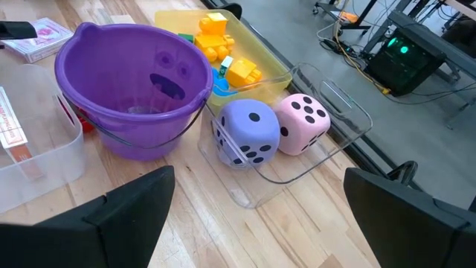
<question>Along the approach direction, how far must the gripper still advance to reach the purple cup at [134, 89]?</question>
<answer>The purple cup at [134, 89]: 278mm.</answer>
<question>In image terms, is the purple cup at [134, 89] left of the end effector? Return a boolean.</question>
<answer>True</answer>
